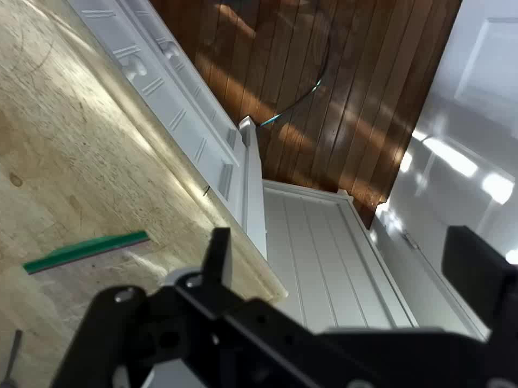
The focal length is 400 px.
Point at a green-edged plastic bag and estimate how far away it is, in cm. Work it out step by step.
Pixel: (87, 251)
Endpoints: (22, 267), (146, 232)
Span in pixels = √((146 − 22)² + (267 − 232)²) = 129 px
Real span ≈ 16.9 cm
Distance = focal length × real span ÷ span in pixels = 400 × 16.9 ÷ 129 = 52.4 cm
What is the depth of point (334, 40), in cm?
132.6
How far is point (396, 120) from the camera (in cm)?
143.7
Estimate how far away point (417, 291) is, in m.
1.138
